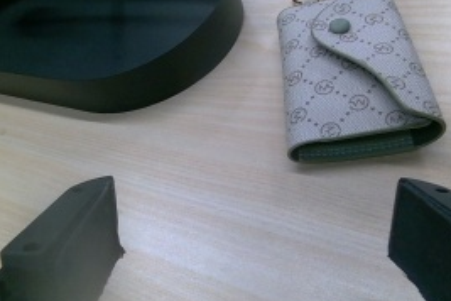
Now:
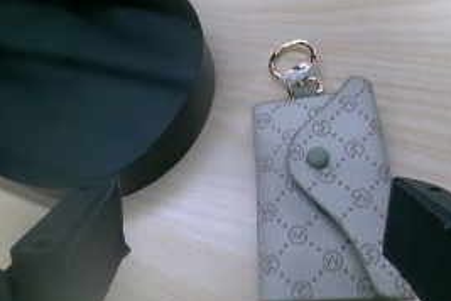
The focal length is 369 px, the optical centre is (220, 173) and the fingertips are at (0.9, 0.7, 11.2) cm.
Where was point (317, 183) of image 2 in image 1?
[340, 42]
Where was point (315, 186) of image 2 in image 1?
[338, 44]
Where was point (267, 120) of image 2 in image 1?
[291, 17]
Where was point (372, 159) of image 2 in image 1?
[391, 25]
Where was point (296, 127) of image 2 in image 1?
[318, 12]
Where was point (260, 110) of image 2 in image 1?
[285, 13]
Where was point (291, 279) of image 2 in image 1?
[319, 122]
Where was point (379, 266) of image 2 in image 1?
[404, 92]
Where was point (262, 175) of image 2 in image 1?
[288, 55]
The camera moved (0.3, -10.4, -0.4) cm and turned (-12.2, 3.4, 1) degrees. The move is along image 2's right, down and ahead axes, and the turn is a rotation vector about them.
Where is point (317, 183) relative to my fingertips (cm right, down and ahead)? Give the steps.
Same point in image 1: (340, 42)
Lens distortion: small
With the camera's turn undone = (340, 42) rotated by (12.2, -3.4, -1) degrees = (324, -54)
Shift in y = -54 - 183 = -237 px
Pixels from centre = -54 - 173 = -227 px
Depth = (focal length * move down - pixels from centre * move ahead) / shift = (369 * (-10.4) - (-227) * (-0.4)) / (-237) = (-3837.6 - 90.8) / (-237) = -3928.4 / (-237) = 16.6 cm
Right of the camera = (x - centre x) * depth / focal length = (317 - 220) * 16.6 / 369 = 4.4 cm
Down from the camera = (y - centre y) * depth / focal length = (183 - 173) * 16.6 / 369 = 0.4 cm
Offset = (right, down, depth) - fingertips = (4.4, 0.4, 16.6) - (0.9, 0.7, 11.2) = (3.5, -0.3, 5.4) cm
Between the fingers? no
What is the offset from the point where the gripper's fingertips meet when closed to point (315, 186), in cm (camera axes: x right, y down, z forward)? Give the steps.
Same point in image 1: (338, 44)
Lens distortion: small
With the camera's turn undone = (338, 44) rotated by (12.2, -3.4, -1) degrees = (322, -52)
Shift in y = -52 - 186 = -238 px
Pixels from centre = -52 - 173 = -225 px
Depth = (focal length * move down - pixels from centre * move ahead) / shift = (369 * (-10.4) - (-225) * (-0.4)) / (-238) = (-3837.6 - 90) / (-238) = -3927.6 / (-238) = 16.5 cm
Right of the camera = (x - centre x) * depth / focal length = (315 - 220) * 16.5 / 369 = 4.2 cm
Down from the camera = (y - centre y) * depth / focal length = (186 - 173) * 16.5 / 369 = 0.6 cm
Offset = (right, down, depth) - fingertips = (4.2, 0.6, 16.5) - (0.9, 0.7, 11.2) = (3.3, -0.1, 5.3) cm
Between the fingers? no
